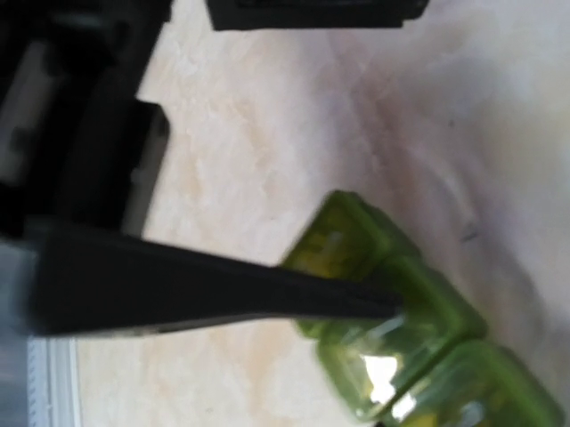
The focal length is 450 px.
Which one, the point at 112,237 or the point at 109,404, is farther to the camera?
the point at 109,404

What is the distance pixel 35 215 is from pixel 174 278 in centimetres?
4.1

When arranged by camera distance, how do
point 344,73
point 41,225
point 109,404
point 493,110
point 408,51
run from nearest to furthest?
1. point 41,225
2. point 493,110
3. point 408,51
4. point 344,73
5. point 109,404

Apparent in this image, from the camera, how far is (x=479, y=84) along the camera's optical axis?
0.131 m

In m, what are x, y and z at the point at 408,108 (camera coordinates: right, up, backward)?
(0.043, 0.036, -0.149)

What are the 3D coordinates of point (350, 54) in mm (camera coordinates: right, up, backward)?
(28, 64, -176)

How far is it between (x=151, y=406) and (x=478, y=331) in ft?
0.618

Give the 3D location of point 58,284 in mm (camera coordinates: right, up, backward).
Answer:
(-40, -13, -76)

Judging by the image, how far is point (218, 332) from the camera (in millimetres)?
200

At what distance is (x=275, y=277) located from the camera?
88 millimetres

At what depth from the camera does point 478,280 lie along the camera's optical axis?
4.69 inches

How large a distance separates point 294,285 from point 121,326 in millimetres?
34

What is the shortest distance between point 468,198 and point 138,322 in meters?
0.097

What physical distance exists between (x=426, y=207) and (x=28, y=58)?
116mm

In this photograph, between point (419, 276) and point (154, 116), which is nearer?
point (419, 276)

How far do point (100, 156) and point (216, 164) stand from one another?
0.388 feet

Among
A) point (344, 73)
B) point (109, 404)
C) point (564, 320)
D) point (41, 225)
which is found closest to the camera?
point (41, 225)

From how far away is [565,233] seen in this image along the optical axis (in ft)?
0.342

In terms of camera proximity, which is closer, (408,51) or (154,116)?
(154,116)

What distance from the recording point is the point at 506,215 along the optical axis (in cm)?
11.7

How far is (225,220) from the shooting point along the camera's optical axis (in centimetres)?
21.4

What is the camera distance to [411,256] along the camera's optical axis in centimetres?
11.7

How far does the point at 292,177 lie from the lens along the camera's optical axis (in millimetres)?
186
